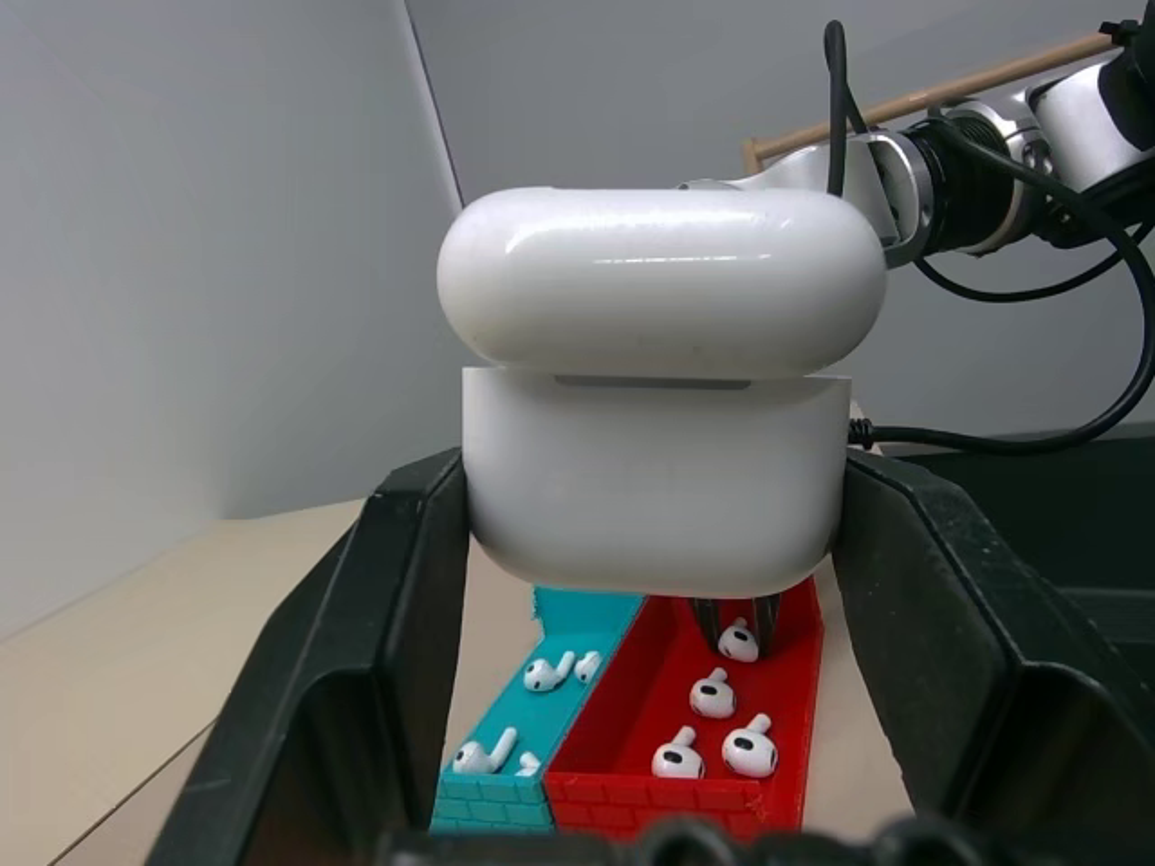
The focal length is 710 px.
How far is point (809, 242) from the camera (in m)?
0.07
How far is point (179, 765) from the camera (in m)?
0.35
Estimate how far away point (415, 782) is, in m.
0.07
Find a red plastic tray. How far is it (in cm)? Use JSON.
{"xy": [603, 792], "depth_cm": 21.1}
